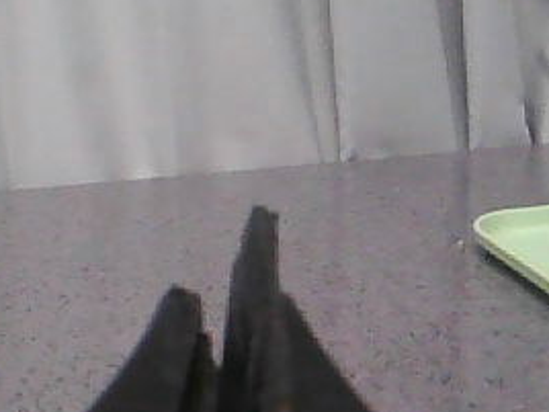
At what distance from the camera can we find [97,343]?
18.39 inches

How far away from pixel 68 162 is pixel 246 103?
0.471ft

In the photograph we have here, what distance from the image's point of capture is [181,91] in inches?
29.89

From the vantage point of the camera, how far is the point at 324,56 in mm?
773

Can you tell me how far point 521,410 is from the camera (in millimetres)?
393

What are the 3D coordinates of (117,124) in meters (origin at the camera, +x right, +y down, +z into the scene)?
(-0.119, -0.062, 0.757)

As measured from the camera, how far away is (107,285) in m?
0.542

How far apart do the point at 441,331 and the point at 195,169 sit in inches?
13.80

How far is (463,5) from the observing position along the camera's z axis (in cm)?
78.1

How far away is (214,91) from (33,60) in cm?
13.7

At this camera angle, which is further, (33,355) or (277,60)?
(277,60)

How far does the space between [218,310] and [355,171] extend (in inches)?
11.63

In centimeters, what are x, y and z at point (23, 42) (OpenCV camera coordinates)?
(-18.5, -12.0, 72.7)

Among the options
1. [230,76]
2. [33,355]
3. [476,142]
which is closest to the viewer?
[33,355]

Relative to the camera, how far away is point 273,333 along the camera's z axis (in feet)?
0.334

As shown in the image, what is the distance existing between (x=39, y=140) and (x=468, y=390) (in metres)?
0.440

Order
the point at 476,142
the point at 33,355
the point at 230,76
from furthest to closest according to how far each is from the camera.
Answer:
the point at 476,142 → the point at 230,76 → the point at 33,355

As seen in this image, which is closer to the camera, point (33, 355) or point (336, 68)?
point (33, 355)

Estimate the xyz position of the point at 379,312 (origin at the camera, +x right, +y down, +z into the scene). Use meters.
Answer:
(0.051, 0.051, 0.491)

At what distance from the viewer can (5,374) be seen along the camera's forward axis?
44.0 centimetres

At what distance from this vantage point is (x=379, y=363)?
436 millimetres

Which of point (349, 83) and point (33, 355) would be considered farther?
point (349, 83)
